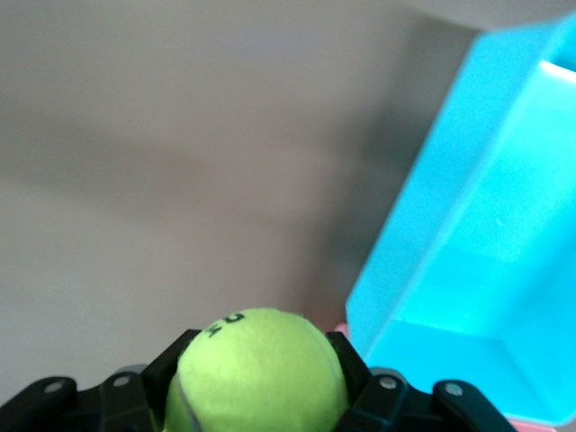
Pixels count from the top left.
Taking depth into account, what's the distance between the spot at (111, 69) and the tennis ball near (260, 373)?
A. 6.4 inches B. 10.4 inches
B. 10.4 inches
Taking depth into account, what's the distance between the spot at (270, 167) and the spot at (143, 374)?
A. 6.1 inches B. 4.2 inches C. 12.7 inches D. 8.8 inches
D. 8.8 inches
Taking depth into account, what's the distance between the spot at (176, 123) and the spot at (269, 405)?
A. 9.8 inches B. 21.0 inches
A. 9.8 inches
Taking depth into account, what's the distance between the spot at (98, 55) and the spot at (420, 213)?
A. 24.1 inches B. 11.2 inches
B. 11.2 inches
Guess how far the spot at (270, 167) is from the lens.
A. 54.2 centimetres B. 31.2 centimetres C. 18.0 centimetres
B. 31.2 centimetres
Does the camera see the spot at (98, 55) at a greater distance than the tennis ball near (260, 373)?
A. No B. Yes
B. Yes
